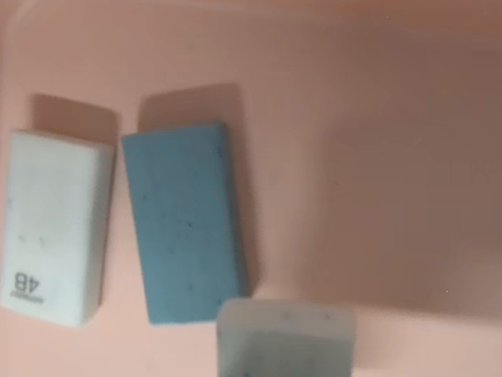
Sweeping across the image from its left edge, which of the white eraser at (55, 167) or the blue eraser at (179, 167) would the gripper draw level with first? the white eraser
Scanning the photo from the right edge inward, does the blue eraser at (179, 167) show up later than the white eraser at (55, 167)? no
